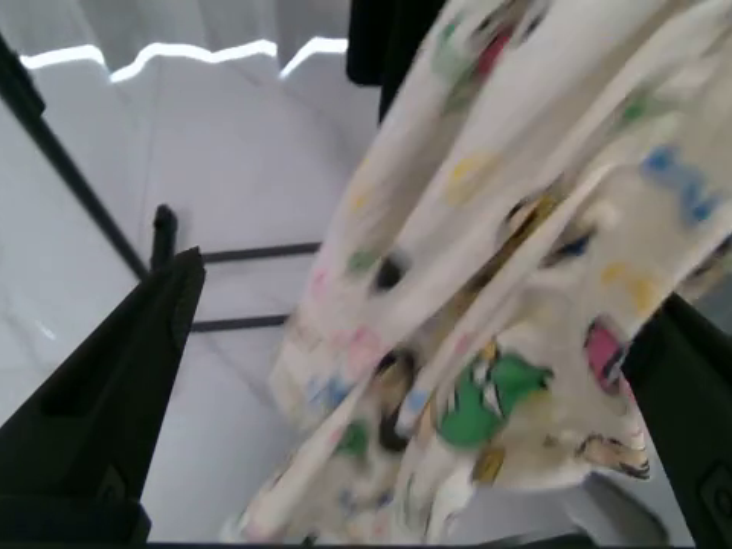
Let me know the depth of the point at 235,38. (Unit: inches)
47.9 inches
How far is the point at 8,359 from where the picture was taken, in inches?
32.9 inches
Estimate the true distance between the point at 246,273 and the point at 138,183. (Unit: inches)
12.9 inches
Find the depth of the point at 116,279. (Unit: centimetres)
92.4 centimetres
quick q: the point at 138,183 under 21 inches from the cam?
no
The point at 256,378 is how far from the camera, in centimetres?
85.3 centimetres
